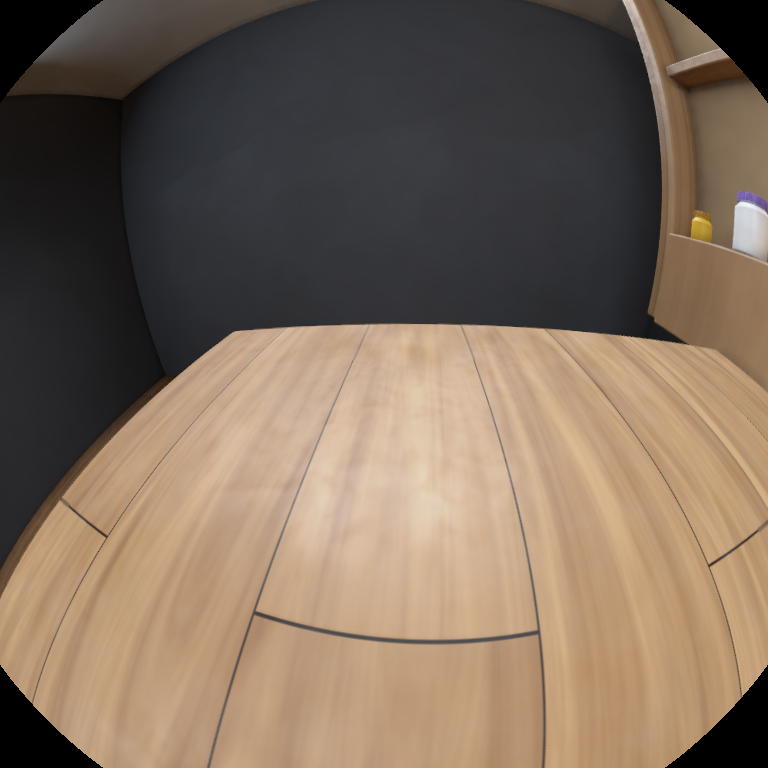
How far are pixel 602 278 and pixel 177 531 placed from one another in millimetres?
1941

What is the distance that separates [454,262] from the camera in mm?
1367

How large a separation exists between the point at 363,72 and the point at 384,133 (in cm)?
41.9

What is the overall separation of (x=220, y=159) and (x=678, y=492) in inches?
81.80

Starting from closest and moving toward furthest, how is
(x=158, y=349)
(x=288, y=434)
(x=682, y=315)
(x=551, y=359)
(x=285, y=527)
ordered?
1. (x=285, y=527)
2. (x=288, y=434)
3. (x=551, y=359)
4. (x=682, y=315)
5. (x=158, y=349)

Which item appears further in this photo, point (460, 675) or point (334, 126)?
point (334, 126)

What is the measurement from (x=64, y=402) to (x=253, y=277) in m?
1.570

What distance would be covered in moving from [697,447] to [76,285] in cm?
261.2

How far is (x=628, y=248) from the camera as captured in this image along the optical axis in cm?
112.2

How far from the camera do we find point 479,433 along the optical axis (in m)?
0.213

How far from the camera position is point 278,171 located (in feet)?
3.841

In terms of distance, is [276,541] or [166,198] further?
[166,198]

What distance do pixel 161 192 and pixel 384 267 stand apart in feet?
5.427

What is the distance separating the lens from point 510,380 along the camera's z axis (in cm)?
27.7

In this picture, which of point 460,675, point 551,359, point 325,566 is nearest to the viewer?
point 460,675

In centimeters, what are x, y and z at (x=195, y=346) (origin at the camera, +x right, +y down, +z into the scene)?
(-140.8, -28.0, 181.2)

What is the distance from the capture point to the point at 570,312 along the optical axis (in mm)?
1403

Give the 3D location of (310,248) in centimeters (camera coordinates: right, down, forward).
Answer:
(-39.8, -73.4, 140.1)

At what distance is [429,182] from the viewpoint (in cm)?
116.0

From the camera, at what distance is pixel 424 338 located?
0.378 meters

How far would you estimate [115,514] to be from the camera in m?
0.137

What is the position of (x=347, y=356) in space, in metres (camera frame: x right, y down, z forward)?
(-0.044, -0.033, 0.342)

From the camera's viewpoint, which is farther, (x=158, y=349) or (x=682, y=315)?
(x=158, y=349)
